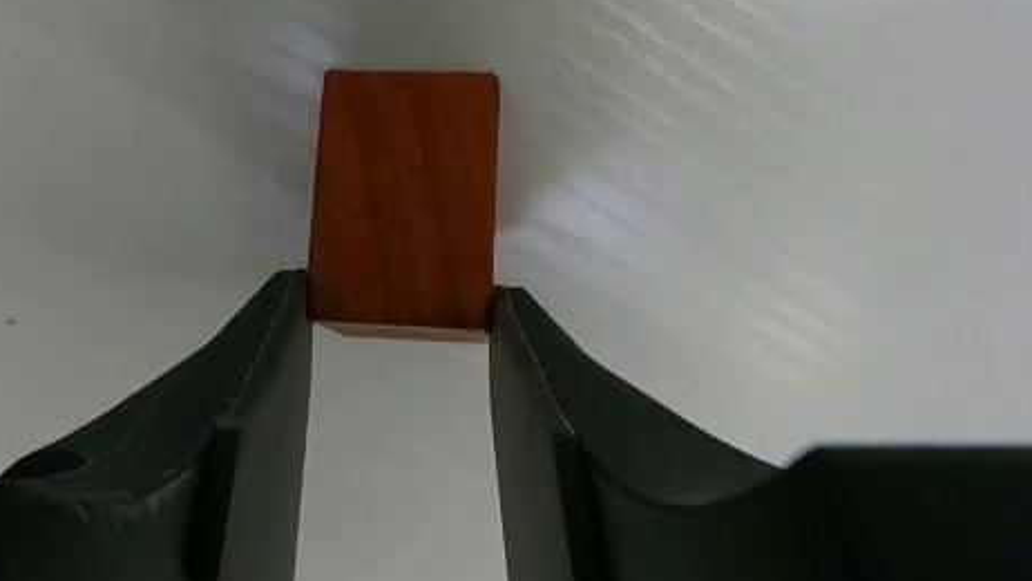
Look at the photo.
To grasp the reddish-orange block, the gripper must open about 2.9 centimetres.
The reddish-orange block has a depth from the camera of 14.2 centimetres.
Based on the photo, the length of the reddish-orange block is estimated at 4.1 centimetres.
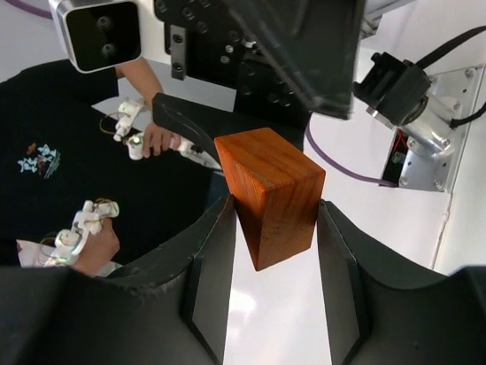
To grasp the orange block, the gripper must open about 3.7 centimetres.
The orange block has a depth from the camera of 12.6 centimetres.
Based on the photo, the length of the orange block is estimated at 5.7 centimetres.
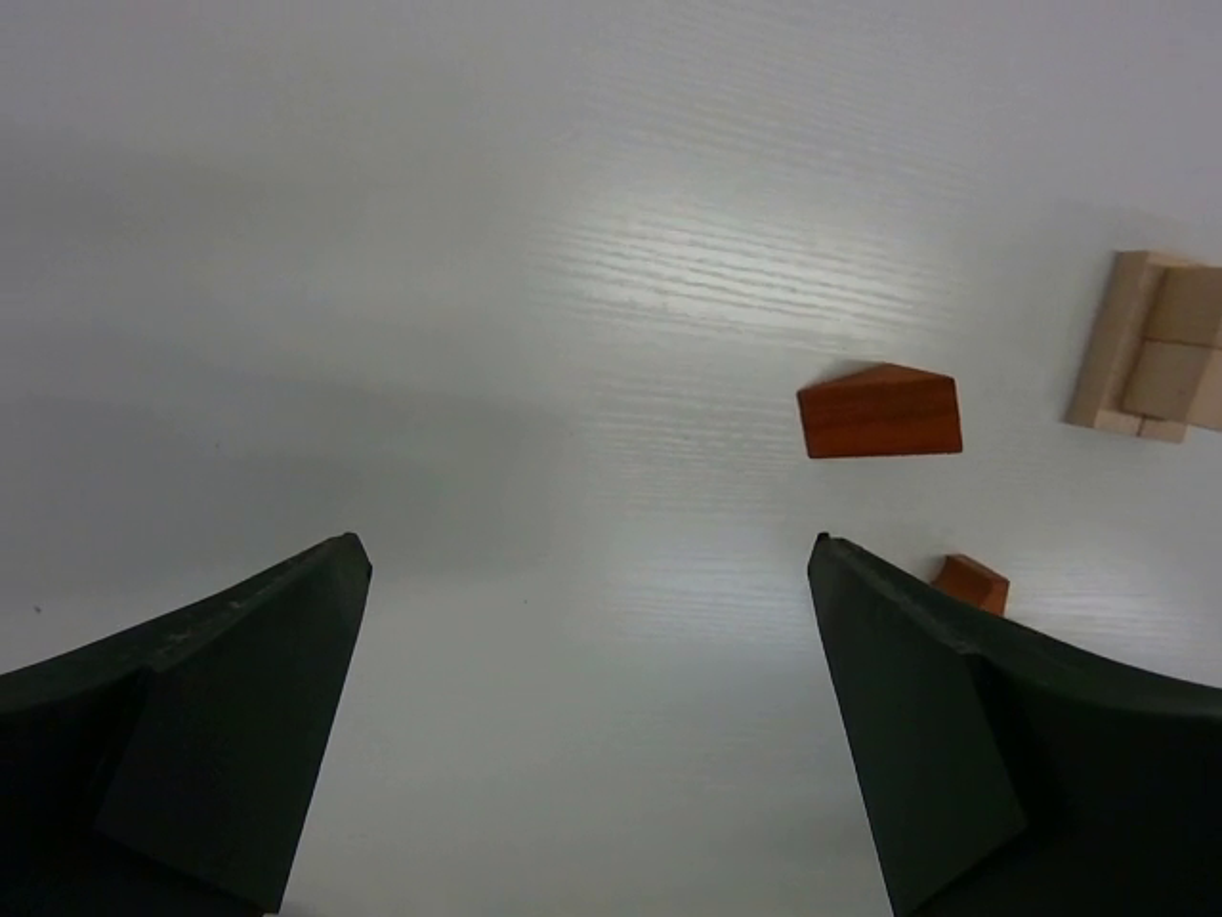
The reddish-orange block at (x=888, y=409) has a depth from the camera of 28.1 centimetres.
